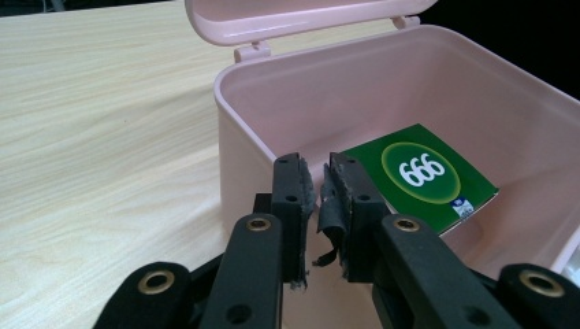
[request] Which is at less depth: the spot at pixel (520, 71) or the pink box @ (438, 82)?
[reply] The spot at pixel (520, 71)
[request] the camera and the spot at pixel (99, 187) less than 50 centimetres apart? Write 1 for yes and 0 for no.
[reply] 1
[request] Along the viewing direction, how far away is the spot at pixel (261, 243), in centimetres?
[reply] About 6.5 centimetres
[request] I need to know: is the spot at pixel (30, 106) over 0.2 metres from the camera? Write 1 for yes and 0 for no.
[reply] 1
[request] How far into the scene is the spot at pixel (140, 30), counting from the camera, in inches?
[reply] About 15.7 inches
